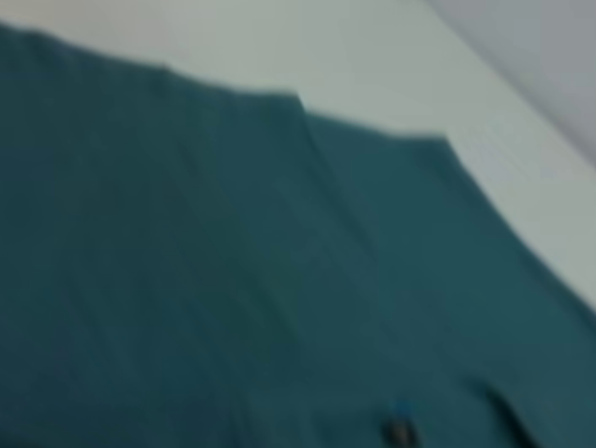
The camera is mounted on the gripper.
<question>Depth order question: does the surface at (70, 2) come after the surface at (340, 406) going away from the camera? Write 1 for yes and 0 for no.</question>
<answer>1</answer>
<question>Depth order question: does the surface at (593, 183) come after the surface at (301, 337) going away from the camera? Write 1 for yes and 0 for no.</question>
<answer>1</answer>
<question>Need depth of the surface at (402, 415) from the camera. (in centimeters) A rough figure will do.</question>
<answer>44</answer>
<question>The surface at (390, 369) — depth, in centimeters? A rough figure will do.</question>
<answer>47</answer>
